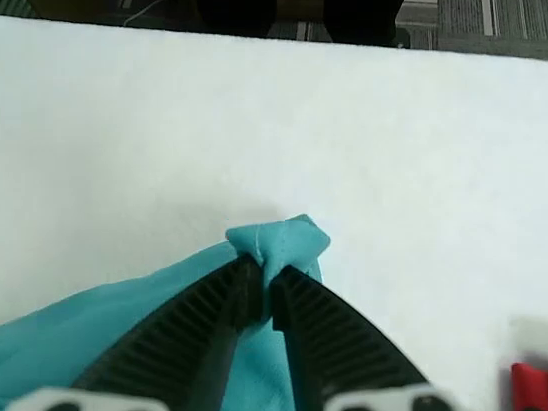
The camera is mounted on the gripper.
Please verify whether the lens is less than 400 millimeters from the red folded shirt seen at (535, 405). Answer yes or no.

yes

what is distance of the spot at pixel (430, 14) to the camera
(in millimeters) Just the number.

1161

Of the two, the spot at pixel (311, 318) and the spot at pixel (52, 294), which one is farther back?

spot at pixel (52, 294)

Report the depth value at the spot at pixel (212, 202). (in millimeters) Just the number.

215

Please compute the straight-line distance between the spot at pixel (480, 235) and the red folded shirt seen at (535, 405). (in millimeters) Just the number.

72

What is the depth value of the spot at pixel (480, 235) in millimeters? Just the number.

202

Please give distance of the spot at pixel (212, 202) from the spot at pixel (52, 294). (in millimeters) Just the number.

80

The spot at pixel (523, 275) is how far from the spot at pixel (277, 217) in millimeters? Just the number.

111

